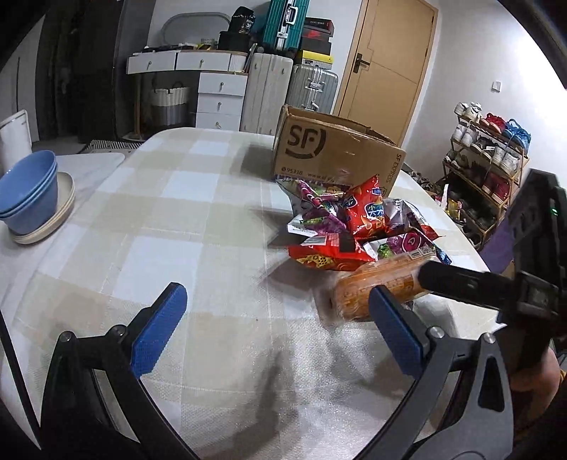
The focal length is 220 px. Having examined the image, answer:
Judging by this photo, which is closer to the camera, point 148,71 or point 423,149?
point 148,71

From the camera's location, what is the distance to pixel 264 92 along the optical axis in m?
1.523

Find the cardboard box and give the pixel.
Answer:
(337, 152)

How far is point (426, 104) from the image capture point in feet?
7.301

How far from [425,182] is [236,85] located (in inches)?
91.43

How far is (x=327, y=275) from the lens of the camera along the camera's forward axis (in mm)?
196

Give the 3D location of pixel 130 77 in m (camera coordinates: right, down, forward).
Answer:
(-1.368, -1.342, 1.258)

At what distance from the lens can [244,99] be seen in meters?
1.550

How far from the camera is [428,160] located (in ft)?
7.685

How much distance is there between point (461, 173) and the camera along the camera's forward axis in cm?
156.1

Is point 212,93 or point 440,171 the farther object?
point 440,171

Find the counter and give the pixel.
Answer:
[198,219]

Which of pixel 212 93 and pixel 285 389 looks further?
pixel 212 93

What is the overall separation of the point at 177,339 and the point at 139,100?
221.0cm

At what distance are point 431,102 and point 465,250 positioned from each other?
3.084 meters

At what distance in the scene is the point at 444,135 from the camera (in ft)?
6.601

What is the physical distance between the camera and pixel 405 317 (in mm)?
72

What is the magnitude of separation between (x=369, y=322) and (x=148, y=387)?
172mm

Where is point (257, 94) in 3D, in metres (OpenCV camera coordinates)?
(-0.191, -1.061, 1.528)
